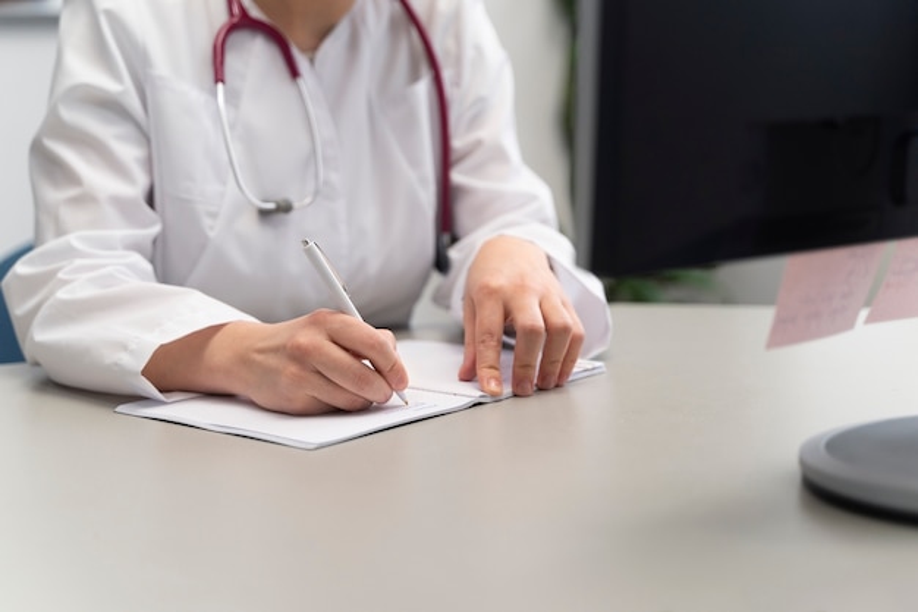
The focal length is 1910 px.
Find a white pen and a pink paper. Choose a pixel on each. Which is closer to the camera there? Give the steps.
White pen: pixel (335, 286), depth ~ 120.5 cm
Pink paper: pixel (823, 292), depth ~ 96.2 cm
Compare the depths: 96.2 < 120.5
Answer: pink paper
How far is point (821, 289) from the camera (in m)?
0.962
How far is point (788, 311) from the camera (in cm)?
95.2
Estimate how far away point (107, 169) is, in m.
1.423
